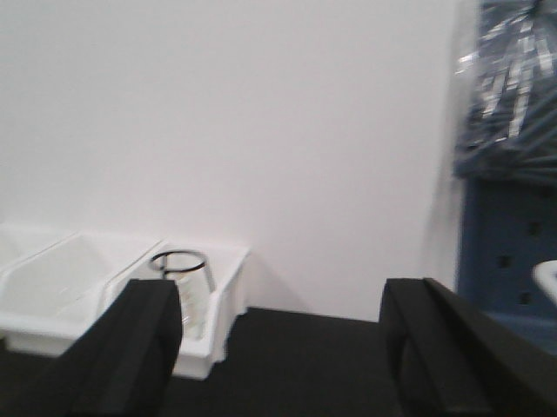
Find the depth of the spot at pixel (491, 241).
1: 168.7 cm 2: 270.4 cm 3: 65.7 cm 4: 105.3 cm
3

Is it the spot at pixel (231, 390) or the spot at pixel (233, 151) that's closer to the camera?
1: the spot at pixel (231, 390) 2: the spot at pixel (233, 151)
1

Give me the depth of the spot at pixel (202, 283).
1: 66.2 cm 2: 46.6 cm
1

Find the distance between the spot at pixel (441, 22) and the camera.
1: 31.9 cm 2: 63.8 cm 3: 127.3 cm
2

